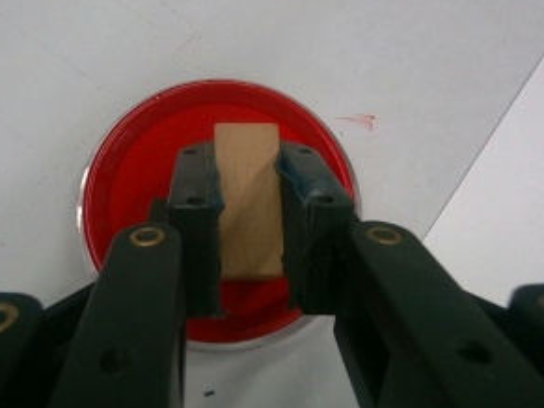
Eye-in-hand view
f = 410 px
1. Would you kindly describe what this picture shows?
A dark two-fingered gripper holds a light wooden block above a round red object with a clear rim on a whitish surface.
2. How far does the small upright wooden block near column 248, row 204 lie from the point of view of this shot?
8.9cm
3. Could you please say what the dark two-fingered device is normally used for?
Gripping and holding objects
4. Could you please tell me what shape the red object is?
Round, like a disc
